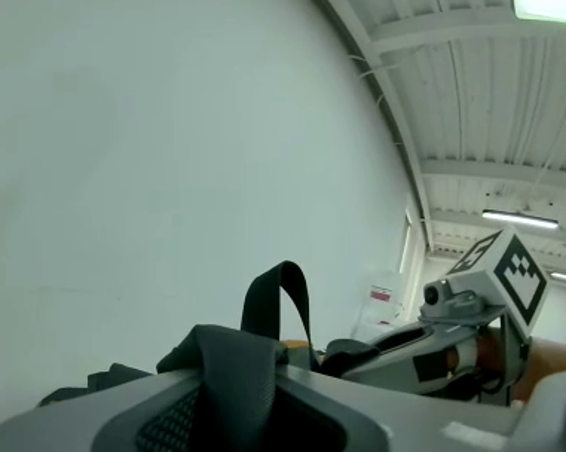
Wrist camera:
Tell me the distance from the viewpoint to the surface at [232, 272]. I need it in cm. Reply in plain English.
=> Looking through the camera, the surface at [232, 272] is about 75.9 centimeters away.
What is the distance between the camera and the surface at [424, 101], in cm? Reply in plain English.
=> The surface at [424, 101] lies at roughly 191.5 centimeters from the camera.
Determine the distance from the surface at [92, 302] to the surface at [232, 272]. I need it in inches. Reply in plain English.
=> The distance from the surface at [92, 302] to the surface at [232, 272] is 17.9 inches.
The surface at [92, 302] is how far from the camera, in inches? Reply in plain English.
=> In camera coordinates, the surface at [92, 302] has a depth of 16.1 inches.
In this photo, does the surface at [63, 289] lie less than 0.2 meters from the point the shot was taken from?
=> no
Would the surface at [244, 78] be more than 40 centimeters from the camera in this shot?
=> yes
